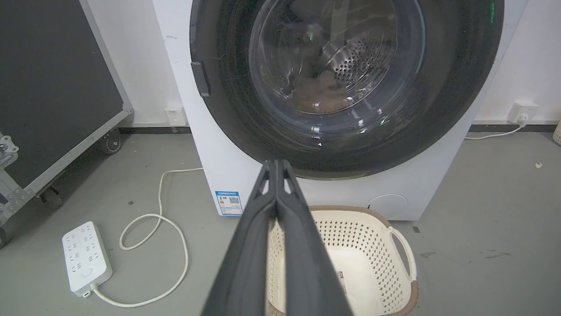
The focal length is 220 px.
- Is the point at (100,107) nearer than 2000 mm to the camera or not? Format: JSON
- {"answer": true}
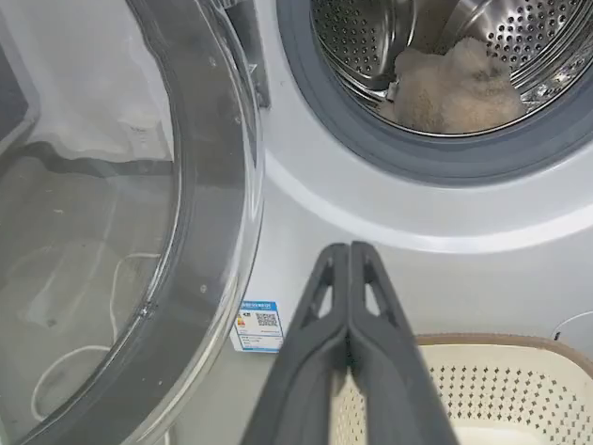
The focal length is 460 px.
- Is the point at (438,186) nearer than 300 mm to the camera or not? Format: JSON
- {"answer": false}
